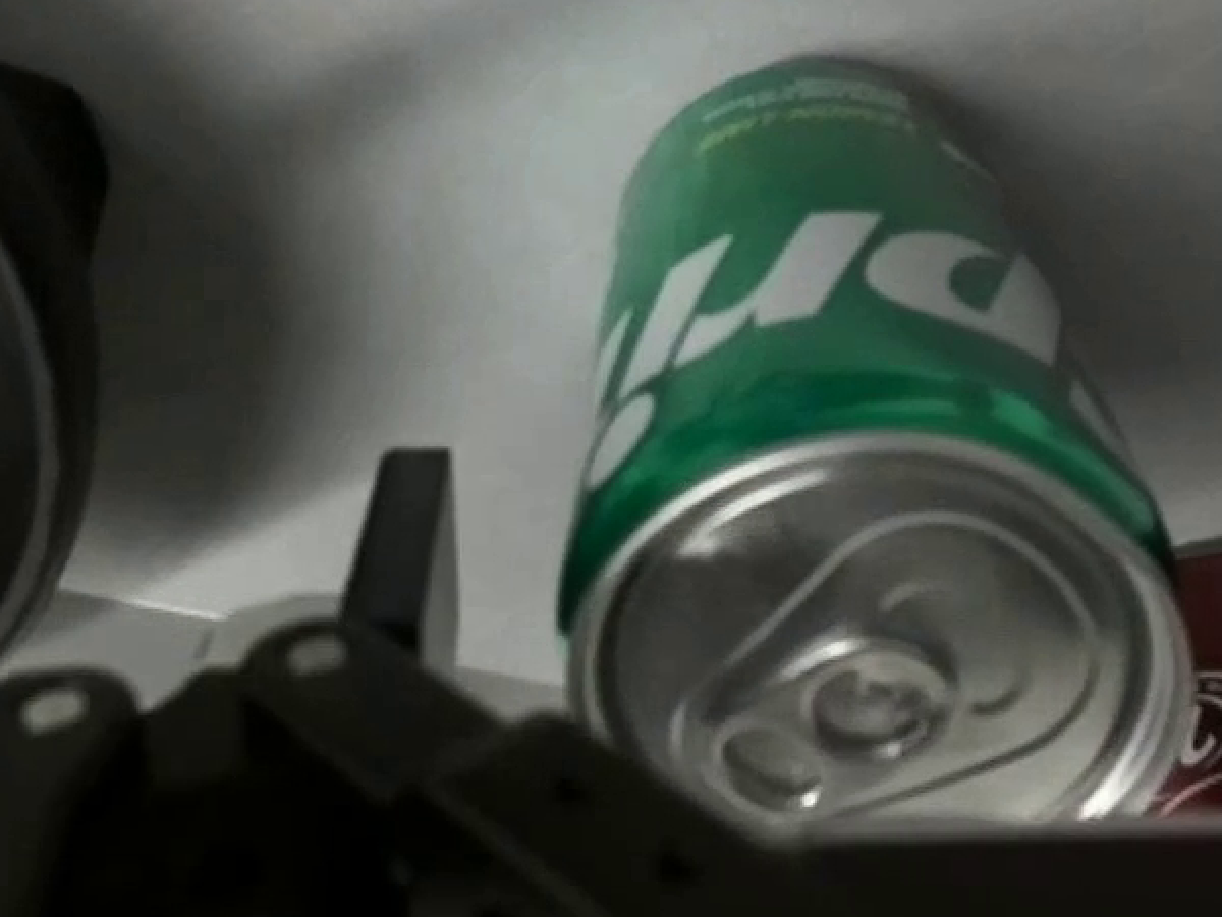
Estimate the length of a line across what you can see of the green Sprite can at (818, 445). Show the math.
Physical span ≈ 4.7 cm
Edge pixels: (590, 456), (1115, 432)
Span in pixels = sqrt((1115 - 590)^2 + (456 - 432)^2) = 526 px
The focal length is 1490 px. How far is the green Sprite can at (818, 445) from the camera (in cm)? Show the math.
Depth = focal length * physical span / span in pixels = 1490 * 4.7 / 526 = 13.3 cm
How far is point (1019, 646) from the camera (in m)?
0.131
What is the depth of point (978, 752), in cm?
13.7
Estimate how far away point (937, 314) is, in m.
0.137
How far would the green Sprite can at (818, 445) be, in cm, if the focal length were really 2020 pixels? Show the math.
Depth = focal length * physical span / span in pixels = 2020 * 4.7 / 526 = 18.0 cm
